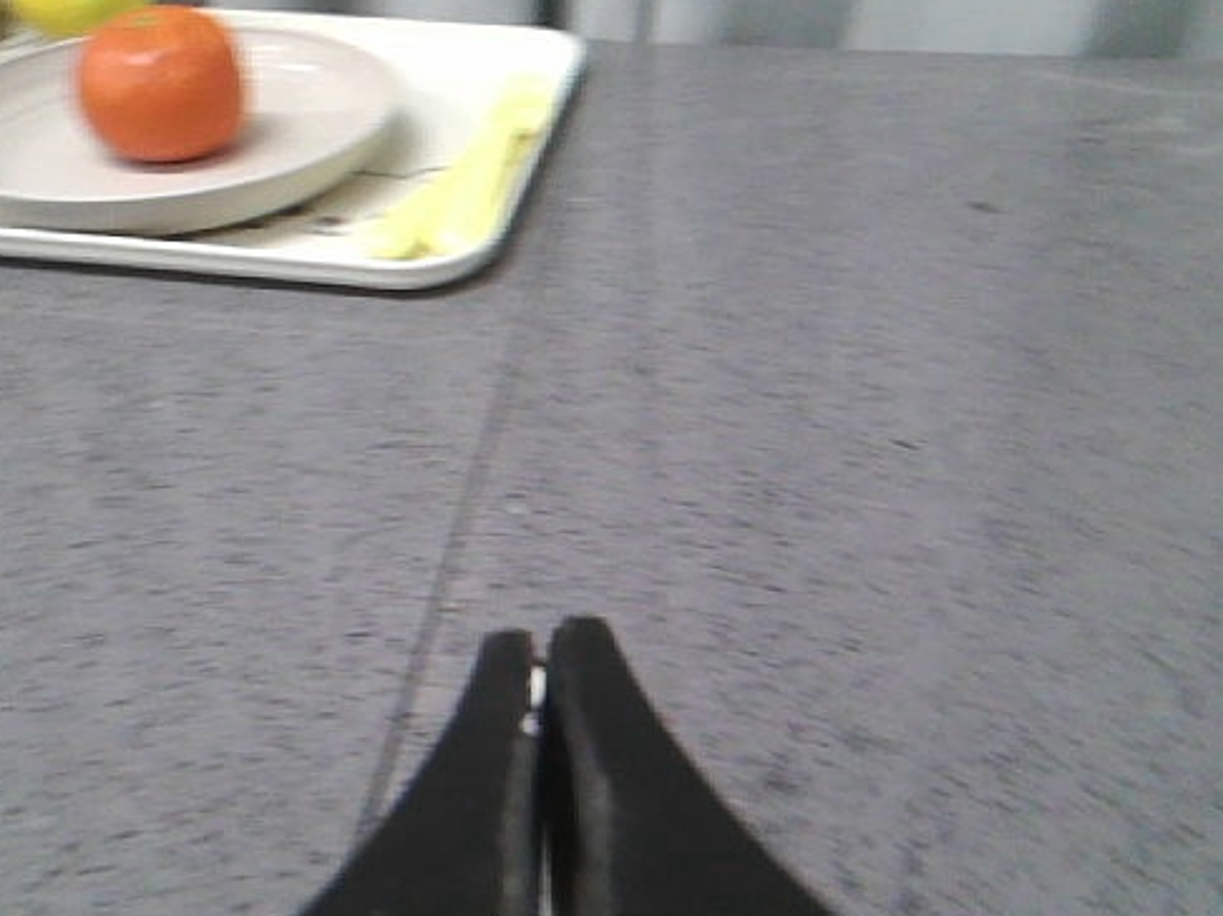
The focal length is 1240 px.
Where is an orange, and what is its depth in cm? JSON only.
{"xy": [157, 69], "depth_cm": 49.0}
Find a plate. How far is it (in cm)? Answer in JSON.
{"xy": [1, 134], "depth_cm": 54.9}
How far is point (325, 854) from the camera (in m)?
0.254
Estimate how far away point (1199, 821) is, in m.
0.260
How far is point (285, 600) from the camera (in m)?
0.315
